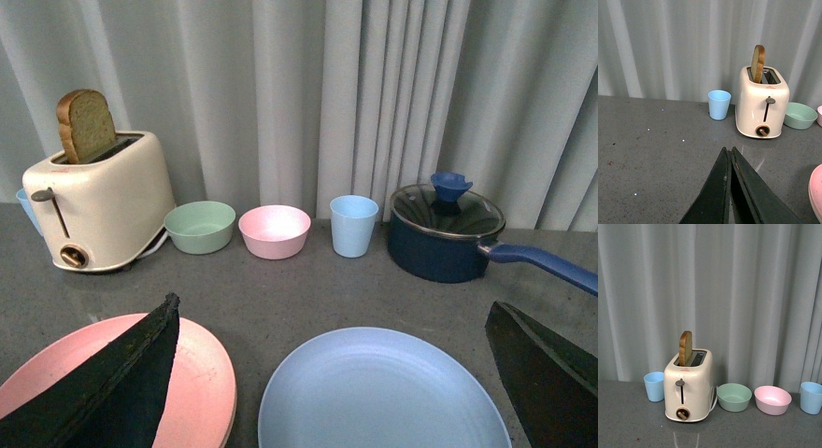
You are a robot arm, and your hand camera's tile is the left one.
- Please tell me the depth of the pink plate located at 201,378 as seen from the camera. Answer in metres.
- About 0.39 m.
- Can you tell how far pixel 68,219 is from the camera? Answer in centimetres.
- The depth is 49 cm.
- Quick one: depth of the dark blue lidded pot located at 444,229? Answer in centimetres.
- Around 51 cm.
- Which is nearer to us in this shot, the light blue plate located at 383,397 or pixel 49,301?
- The light blue plate located at 383,397.
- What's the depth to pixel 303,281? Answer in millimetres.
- It's about 550 mm away.
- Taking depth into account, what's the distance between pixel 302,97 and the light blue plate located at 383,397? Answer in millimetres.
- Roughly 460 mm.
